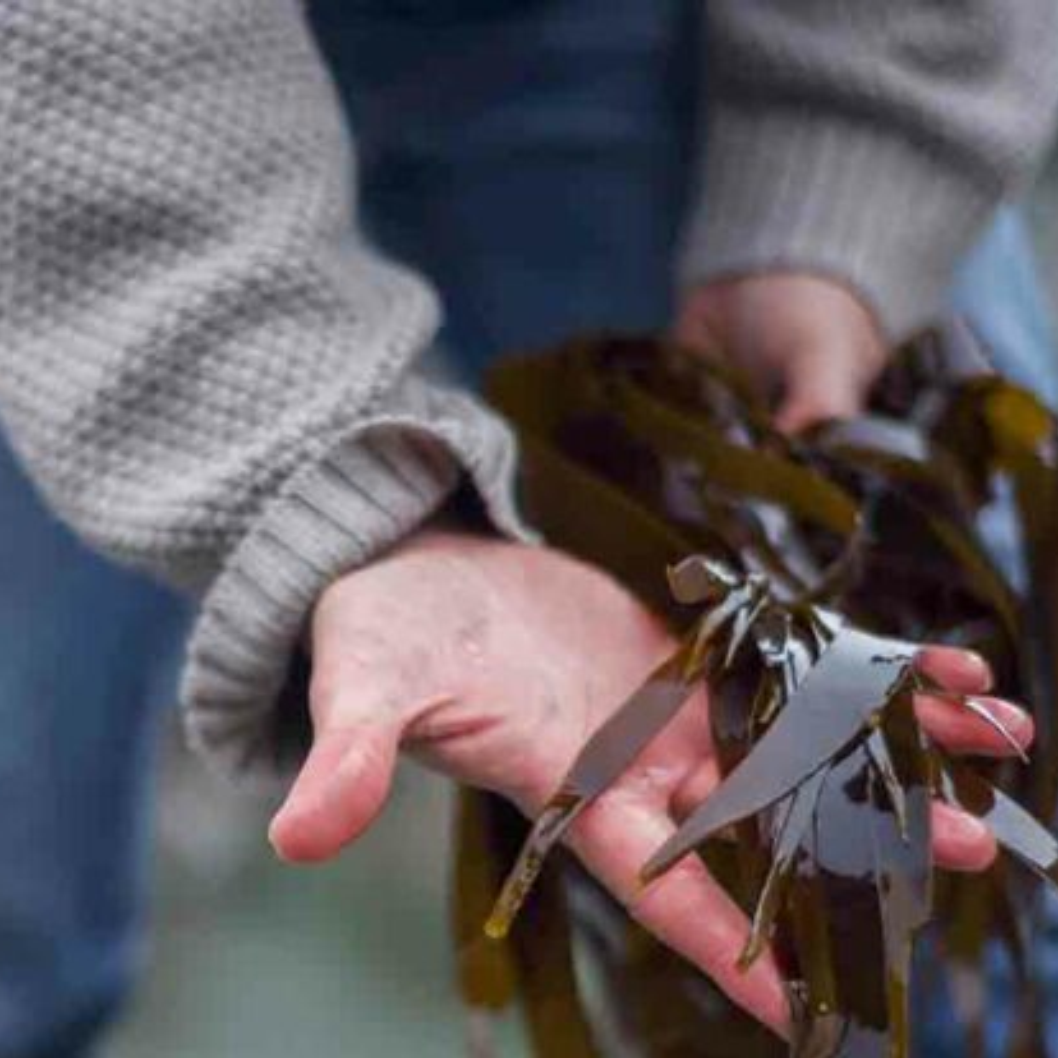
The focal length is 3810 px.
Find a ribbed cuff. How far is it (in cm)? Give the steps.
Position in the image: (318, 553)
Edges: (190, 737), (466, 394)
Size in the image = √((466 - 190)² + (737 - 394)²) = 440 px
Physical size ≈ 10.4 cm
Distance = focal length · physical size / size in the image = 3810 · 10.4 / 440 = 90.1 cm
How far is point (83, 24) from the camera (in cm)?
93.0
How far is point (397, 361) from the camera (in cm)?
91.8
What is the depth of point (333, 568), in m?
0.89
